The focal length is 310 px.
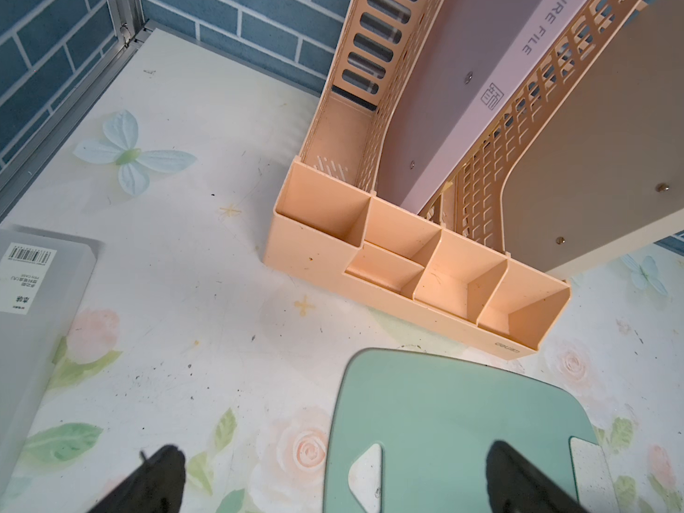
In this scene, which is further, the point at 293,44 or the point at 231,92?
the point at 293,44

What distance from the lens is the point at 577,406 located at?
1.309 feet

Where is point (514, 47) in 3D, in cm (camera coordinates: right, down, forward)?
(10.9, -12.4, 20.8)

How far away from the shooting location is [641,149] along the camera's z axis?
30.8 cm

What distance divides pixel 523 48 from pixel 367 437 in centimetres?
31.6

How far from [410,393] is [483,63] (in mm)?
288

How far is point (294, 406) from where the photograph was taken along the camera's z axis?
29.4 centimetres

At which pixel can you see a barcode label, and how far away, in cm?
(17, 279), 24.6 cm

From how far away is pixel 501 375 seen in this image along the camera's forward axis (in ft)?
1.249

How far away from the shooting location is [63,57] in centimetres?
40.9

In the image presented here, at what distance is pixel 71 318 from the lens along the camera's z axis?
0.265 metres

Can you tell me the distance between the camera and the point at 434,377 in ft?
1.153

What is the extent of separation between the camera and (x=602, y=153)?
0.338m

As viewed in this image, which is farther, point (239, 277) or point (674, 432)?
point (674, 432)

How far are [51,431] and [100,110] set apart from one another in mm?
328

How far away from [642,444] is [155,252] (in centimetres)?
63.6

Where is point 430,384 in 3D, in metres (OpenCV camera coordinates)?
(0.097, 0.134, 0.346)

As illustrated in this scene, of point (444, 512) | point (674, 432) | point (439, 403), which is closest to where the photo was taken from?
point (444, 512)
